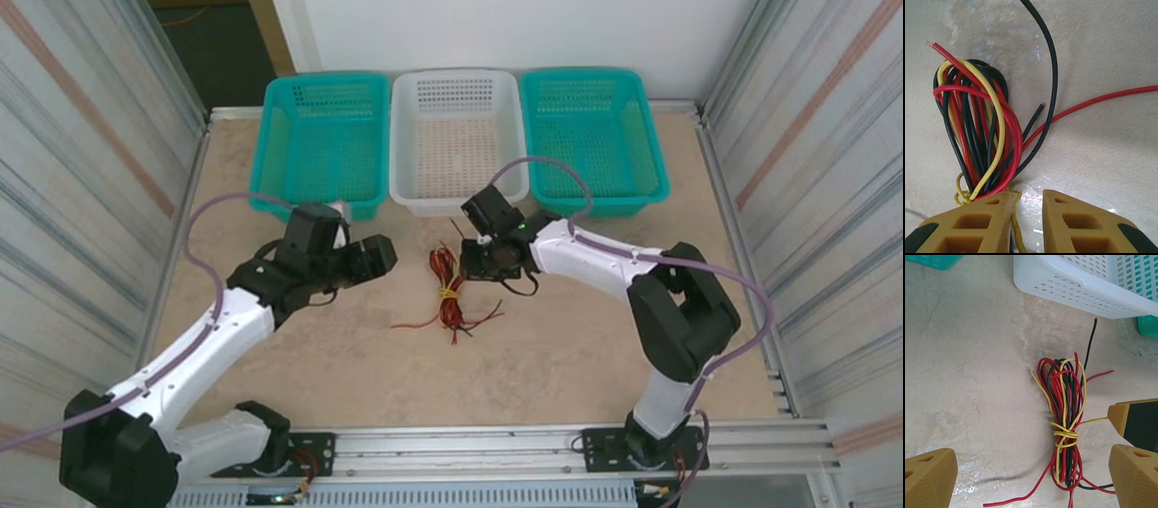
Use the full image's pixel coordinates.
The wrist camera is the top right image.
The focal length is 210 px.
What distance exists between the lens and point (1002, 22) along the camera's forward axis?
14.5 cm

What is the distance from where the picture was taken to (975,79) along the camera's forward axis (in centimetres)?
10.9

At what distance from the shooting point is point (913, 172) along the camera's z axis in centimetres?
19.0

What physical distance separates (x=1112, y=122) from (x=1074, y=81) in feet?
0.117

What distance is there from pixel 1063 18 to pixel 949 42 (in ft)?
0.293

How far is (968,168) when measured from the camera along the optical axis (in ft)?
0.431

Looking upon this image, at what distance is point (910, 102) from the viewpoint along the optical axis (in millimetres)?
180

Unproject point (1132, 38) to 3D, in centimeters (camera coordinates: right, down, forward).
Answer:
(6.0, -5.2, 12.3)

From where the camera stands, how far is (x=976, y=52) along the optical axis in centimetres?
15.5

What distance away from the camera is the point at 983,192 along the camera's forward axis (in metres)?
0.129

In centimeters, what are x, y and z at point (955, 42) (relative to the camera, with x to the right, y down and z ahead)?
(-5.9, -6.5, 15.9)

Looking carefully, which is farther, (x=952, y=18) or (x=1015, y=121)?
(x=952, y=18)

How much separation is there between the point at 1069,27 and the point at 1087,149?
0.080 meters

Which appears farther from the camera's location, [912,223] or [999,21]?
[912,223]

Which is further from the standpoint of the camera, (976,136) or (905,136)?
(905,136)

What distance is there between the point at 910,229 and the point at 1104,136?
0.203 m

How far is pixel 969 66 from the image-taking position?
10.4cm
